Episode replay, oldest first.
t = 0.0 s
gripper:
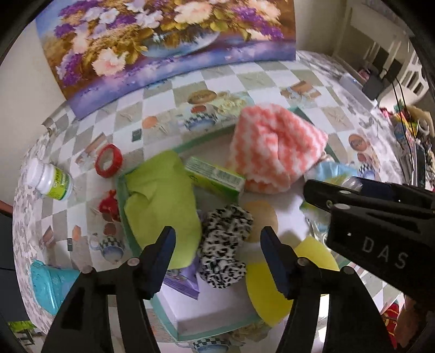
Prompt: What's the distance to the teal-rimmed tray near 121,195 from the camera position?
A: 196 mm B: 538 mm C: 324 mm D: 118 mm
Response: A

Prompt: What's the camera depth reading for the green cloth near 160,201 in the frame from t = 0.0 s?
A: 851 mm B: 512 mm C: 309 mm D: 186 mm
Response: D

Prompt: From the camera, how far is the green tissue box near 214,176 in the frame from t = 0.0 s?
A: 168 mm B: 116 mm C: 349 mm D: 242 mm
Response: A

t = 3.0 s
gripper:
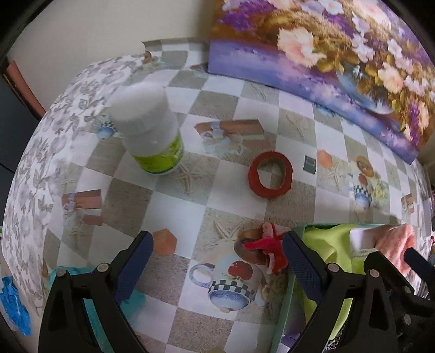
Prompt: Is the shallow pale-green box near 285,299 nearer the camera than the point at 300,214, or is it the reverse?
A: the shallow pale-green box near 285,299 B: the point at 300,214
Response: A

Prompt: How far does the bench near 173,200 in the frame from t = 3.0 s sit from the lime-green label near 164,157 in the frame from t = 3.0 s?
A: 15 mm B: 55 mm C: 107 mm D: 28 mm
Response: B

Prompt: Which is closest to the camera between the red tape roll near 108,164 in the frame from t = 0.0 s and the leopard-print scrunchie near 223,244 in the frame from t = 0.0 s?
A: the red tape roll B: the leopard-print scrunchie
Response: B

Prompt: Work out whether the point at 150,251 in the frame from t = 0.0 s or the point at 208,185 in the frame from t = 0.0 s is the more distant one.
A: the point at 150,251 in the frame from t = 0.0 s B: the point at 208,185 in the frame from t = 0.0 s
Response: B

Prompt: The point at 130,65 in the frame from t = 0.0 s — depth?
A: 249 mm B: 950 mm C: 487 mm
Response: A

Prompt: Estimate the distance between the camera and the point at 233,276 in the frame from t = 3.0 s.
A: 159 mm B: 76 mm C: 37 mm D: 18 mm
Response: A

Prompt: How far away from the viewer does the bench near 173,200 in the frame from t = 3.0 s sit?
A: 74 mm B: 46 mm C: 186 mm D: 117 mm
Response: C

